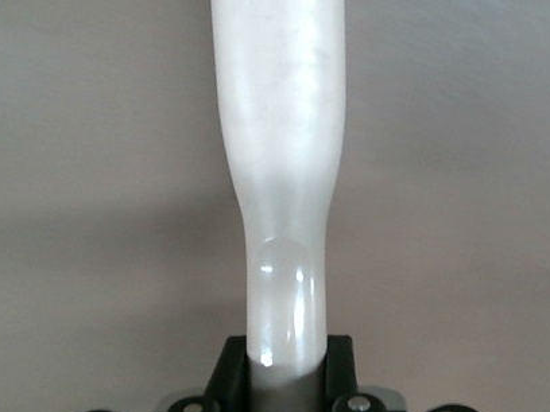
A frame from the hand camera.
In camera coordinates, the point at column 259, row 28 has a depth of 144 mm.
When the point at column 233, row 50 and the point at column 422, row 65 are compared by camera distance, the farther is the point at column 422, row 65.
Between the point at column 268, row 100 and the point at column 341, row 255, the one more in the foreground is the point at column 268, row 100.
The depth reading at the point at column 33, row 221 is 253 mm.
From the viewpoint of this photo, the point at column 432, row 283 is 232 mm away.
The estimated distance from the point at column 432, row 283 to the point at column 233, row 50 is 142 mm.
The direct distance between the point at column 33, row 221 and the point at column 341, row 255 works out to 144 mm.
